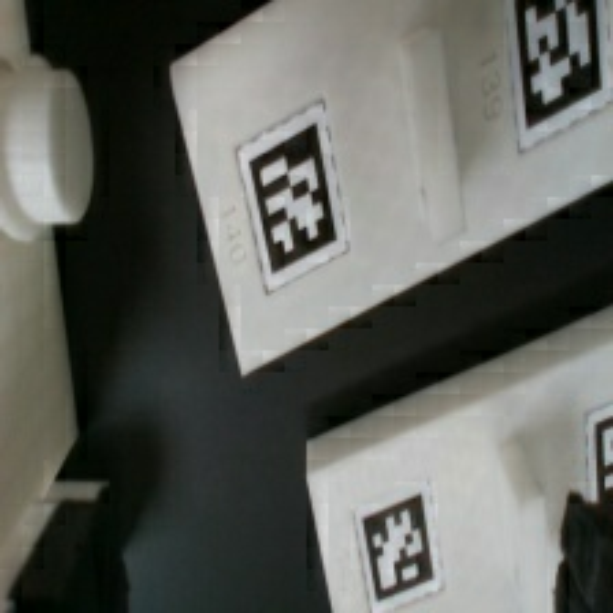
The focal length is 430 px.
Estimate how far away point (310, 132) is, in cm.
11.9
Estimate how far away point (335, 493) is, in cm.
14.2
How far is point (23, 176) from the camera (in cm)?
9.6
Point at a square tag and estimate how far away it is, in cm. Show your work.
Position in the image: (291, 179)
Edge pixels: (251, 207), (337, 189)
Size in the image = √((337 − 251)² + (207 − 189)²) = 88 px
Actual size ≈ 2.5 cm
Distance = focal length × actual size ÷ size in the image = 430 × 2.5 ÷ 88 = 12.2 cm
